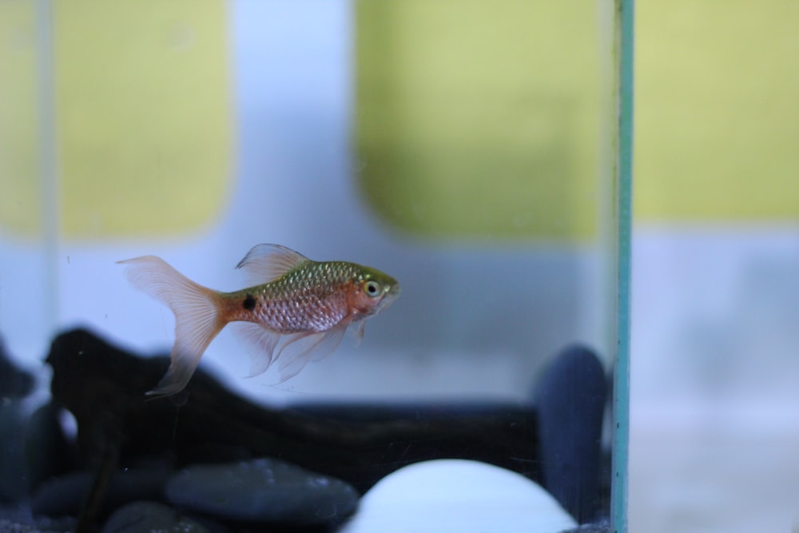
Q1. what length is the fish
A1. Around 60 mm

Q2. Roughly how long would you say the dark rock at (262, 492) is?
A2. Around 47 mm

